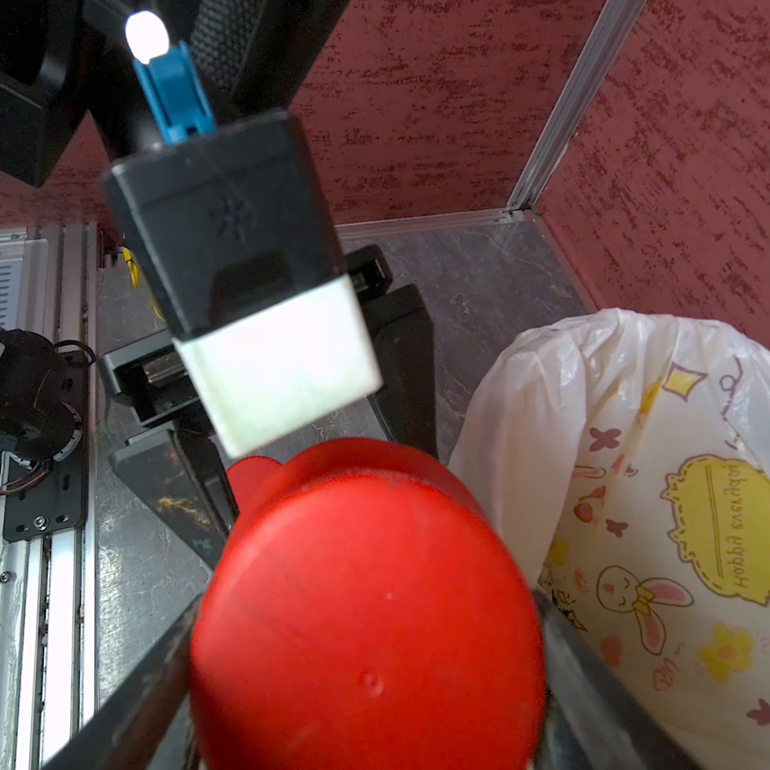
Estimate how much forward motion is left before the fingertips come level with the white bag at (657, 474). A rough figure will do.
18 cm
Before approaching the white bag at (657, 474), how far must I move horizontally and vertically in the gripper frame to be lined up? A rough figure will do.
right by 20 cm, then down by 10 cm
